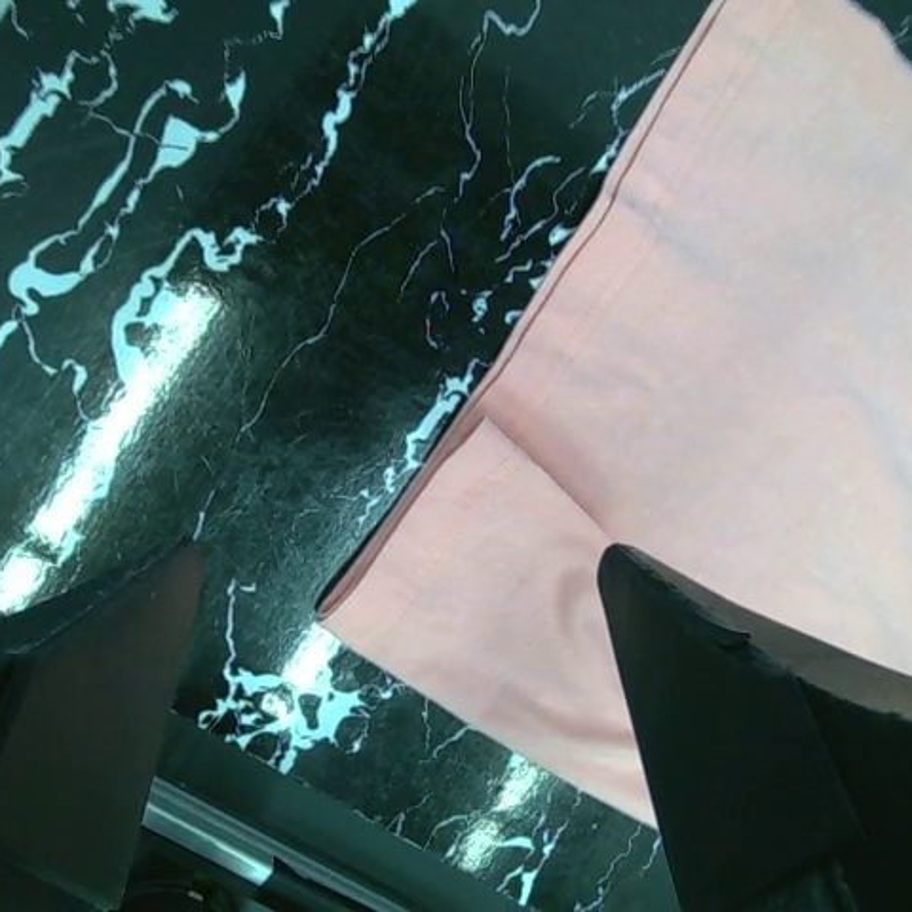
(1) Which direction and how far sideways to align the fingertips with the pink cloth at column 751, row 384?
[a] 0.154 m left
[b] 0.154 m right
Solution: [b]
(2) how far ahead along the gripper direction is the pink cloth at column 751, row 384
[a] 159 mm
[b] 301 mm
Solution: [a]
